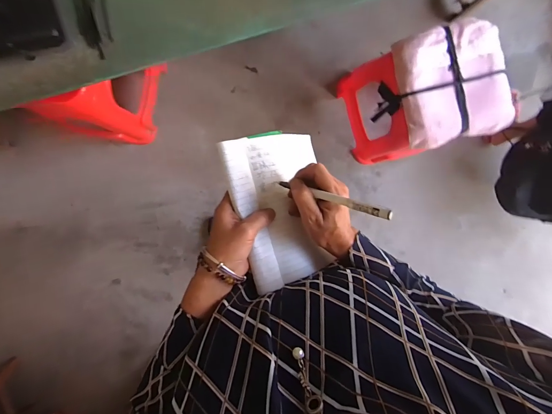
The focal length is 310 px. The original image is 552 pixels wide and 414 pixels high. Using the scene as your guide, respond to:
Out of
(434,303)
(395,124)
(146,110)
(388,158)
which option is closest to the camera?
(434,303)

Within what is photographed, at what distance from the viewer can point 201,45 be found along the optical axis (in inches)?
29.33

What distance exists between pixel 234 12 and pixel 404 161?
3.126 ft

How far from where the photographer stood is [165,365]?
14.18 inches

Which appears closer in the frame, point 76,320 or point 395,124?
point 395,124

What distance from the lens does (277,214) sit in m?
0.415

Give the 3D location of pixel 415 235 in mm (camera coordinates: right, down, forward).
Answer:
(627, 126, 1404)

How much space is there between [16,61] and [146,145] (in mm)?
699

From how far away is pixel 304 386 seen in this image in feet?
0.847

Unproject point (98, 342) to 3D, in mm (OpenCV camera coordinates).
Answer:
(-914, 696, 1610)

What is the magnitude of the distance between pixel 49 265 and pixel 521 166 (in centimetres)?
217.5

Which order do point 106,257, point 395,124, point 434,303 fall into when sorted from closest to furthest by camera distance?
point 434,303, point 395,124, point 106,257

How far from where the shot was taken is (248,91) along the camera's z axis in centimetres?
138.6

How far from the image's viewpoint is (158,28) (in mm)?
706

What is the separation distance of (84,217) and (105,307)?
479mm

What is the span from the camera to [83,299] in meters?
1.629

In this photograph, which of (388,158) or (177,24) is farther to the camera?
(388,158)

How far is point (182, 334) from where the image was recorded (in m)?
0.364

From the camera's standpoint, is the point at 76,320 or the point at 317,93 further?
the point at 76,320

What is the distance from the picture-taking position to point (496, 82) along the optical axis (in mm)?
933

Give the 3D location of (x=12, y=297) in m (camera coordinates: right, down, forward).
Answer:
(-1.333, 0.458, 1.577)

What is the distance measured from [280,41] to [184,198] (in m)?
0.816
